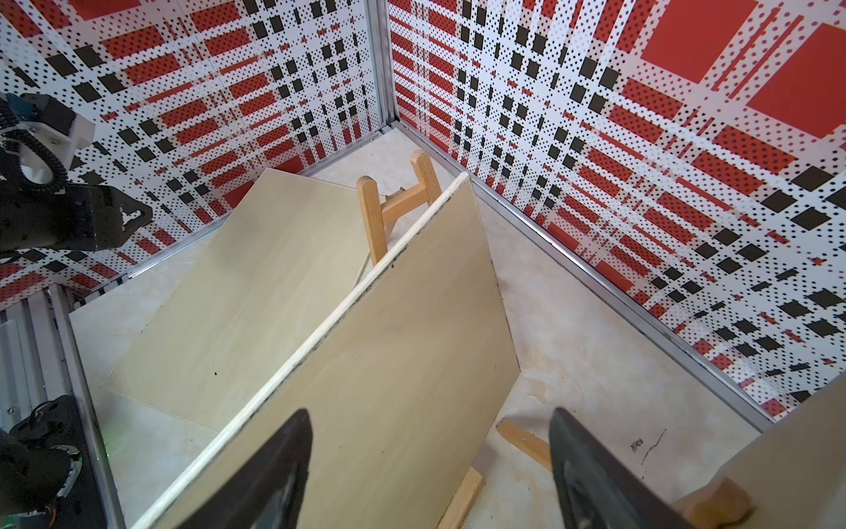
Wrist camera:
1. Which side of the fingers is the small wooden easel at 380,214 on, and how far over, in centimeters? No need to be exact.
Looks like 5 centimeters left.
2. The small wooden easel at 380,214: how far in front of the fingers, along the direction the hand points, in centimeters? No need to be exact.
About 26 centimeters.
